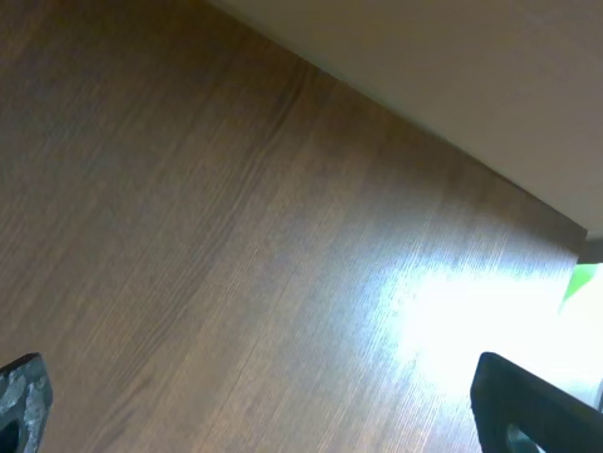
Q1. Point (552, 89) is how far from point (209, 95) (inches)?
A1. 12.5in

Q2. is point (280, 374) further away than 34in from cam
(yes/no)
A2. No

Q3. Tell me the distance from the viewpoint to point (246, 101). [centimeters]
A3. 43.8cm

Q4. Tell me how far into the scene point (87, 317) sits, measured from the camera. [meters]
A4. 0.371m

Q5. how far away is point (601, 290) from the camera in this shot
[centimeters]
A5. 52.6cm

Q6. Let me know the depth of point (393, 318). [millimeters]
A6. 449mm

